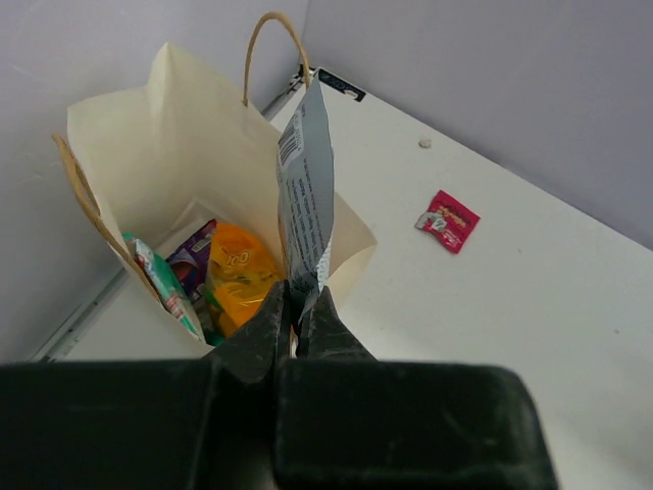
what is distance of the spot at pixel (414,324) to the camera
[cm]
About 61 cm.

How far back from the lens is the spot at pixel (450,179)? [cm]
I'd say 75 cm.

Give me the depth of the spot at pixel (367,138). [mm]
Roughly 756 mm from the viewpoint.

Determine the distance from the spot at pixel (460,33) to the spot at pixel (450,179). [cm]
24 cm or so.

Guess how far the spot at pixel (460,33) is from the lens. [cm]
It's 64 cm away.

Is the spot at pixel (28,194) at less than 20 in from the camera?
yes

